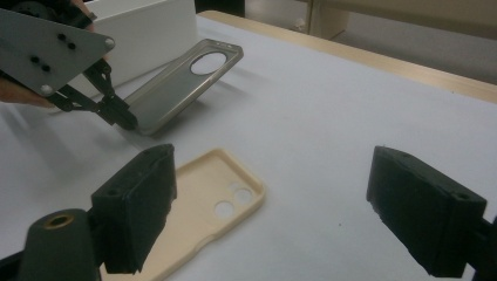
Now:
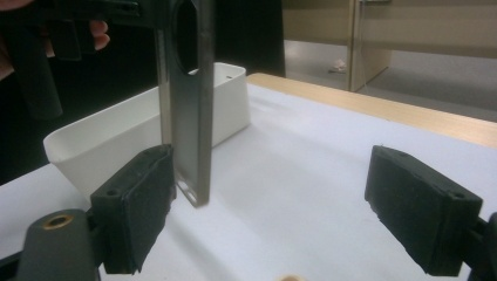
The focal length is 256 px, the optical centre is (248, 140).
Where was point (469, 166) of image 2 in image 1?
[372, 85]
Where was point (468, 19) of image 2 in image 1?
out of view
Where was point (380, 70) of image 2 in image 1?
[337, 33]
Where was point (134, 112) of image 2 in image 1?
hidden
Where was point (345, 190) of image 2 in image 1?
[274, 99]
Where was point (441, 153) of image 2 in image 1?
[355, 77]
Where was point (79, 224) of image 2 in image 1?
on the gripper
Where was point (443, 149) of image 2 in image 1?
[358, 73]
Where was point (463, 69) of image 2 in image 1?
[407, 38]
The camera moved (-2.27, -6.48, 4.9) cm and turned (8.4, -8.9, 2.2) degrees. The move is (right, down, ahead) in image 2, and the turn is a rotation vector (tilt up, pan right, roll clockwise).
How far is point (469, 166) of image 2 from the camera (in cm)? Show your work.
Same point in image 1: (372, 85)
Lens distortion: small
Corrected for the turn = (372, 85) rotated by (-8.4, 8.9, -2.2) degrees = (420, 114)
Parallax in y = 114 - 166 = -52 px
Pixels from centre = 114 - 140 = -26 px
Depth = (focal length · move down - pixels from centre · move ahead) / parallax = (256 · (-6.48) - (-26) · 4.9) / (-52) = (-1658.88 - (-127.4)) / (-52) = -1531.48 / (-52) = 29.5 cm
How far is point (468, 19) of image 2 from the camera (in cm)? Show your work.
Same point in image 1: out of view, so can't triangulate
Depth ≈ 122.9 cm
